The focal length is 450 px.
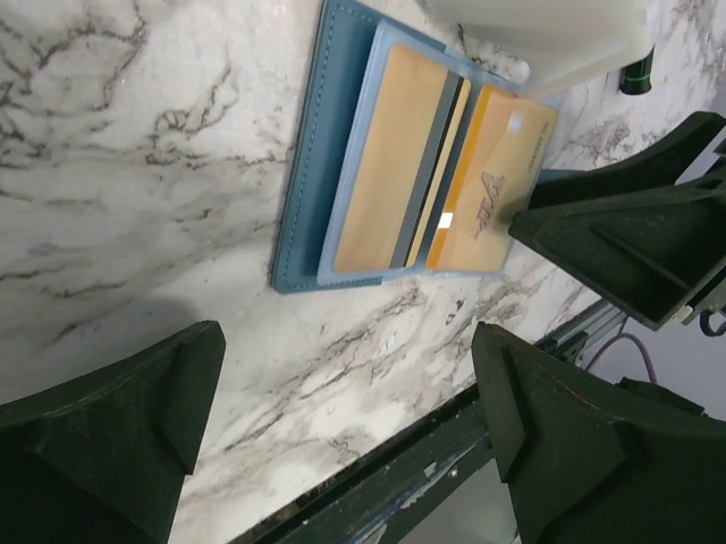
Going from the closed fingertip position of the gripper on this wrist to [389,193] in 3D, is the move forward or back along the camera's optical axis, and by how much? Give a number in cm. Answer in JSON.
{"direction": "forward", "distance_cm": 3.0}

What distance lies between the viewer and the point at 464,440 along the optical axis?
1.373 feet

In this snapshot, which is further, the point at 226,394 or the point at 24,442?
the point at 226,394

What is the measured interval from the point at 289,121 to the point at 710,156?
23.3 centimetres

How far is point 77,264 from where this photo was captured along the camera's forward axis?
0.119 metres

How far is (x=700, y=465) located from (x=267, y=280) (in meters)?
0.142

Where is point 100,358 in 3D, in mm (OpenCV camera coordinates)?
(-81, 25, 134)

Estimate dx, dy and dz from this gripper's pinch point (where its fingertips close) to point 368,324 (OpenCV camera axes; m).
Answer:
(0.007, 0.005, 0.079)

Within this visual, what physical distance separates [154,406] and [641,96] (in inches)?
17.16

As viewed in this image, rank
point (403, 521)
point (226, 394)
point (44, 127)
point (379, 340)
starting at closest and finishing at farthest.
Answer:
point (44, 127), point (226, 394), point (379, 340), point (403, 521)

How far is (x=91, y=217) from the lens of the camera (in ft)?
0.383

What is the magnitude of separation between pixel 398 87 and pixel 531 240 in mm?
99

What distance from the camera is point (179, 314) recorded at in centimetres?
14.8

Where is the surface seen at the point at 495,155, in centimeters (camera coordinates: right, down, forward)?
(5.9, -5.6, 20.3)

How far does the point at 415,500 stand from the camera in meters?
0.381

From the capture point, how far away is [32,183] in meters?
0.105

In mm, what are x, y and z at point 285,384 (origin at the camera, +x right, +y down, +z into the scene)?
(-37, 49, 202)

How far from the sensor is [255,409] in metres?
0.194

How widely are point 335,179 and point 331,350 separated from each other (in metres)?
0.089

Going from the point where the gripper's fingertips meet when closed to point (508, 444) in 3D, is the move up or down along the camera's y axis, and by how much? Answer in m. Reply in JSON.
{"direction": "down", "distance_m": 0.026}

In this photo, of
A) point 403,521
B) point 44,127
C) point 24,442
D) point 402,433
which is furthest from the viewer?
point 403,521

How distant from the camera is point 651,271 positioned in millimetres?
205

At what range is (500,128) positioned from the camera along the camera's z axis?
19.6 cm

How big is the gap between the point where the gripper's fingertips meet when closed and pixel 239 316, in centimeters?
4.5

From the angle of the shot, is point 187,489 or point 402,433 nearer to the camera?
point 187,489

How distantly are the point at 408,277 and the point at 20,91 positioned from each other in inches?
6.93
